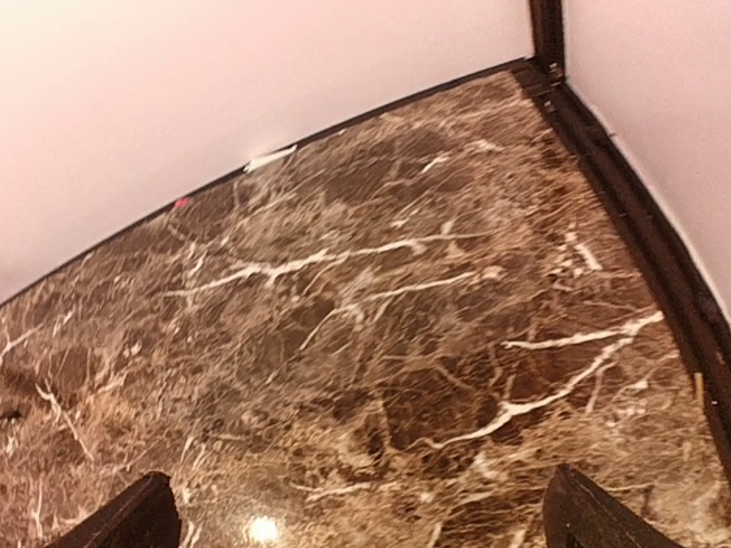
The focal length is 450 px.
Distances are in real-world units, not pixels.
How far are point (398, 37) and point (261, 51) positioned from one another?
13.7 cm

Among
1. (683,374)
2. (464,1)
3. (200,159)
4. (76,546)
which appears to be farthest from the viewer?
(200,159)

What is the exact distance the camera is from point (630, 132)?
0.357 meters

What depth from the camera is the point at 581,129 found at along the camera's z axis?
0.379 meters

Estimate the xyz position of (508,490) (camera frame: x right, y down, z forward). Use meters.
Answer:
(0.091, 0.136, 0.249)

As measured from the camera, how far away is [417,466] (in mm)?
276

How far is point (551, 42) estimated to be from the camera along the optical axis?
0.410 meters

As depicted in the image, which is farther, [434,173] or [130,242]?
[130,242]

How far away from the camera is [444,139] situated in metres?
0.401

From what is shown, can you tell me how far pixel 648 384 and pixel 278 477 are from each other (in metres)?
0.268

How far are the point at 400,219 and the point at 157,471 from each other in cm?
30.7

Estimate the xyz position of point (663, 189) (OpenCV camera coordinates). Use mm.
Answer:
(264, -75, 331)

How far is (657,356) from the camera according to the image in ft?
0.831

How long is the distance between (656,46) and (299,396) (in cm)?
38.7

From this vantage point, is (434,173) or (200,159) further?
(200,159)

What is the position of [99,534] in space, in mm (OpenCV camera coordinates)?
(-49, 48, 62)

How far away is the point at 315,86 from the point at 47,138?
12.23 inches

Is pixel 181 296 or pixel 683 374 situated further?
pixel 181 296

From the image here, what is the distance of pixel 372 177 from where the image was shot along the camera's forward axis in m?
0.407

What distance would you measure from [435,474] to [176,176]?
431mm

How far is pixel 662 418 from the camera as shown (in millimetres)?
234

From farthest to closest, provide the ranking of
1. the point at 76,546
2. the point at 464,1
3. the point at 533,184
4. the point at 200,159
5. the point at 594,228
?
the point at 200,159, the point at 464,1, the point at 533,184, the point at 594,228, the point at 76,546

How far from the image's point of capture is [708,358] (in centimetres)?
25.3
